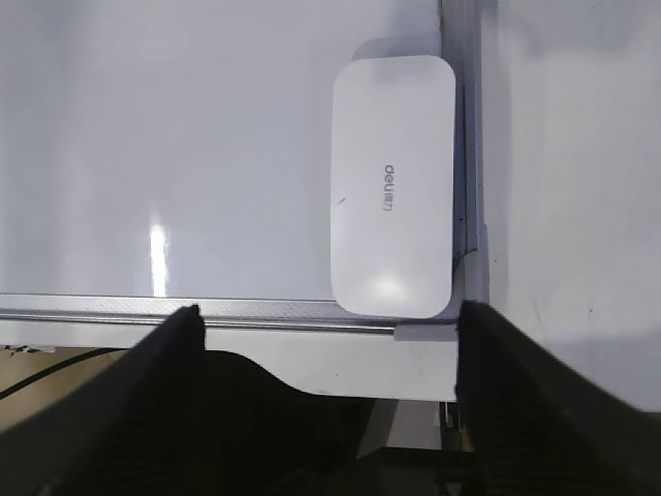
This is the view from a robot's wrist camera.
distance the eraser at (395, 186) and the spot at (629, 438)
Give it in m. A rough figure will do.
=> 0.22 m
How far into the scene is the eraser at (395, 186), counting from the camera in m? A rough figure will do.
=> 0.28 m
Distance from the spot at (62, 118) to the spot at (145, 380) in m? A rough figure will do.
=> 0.34 m
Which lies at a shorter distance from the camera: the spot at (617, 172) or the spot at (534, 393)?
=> The spot at (534, 393)
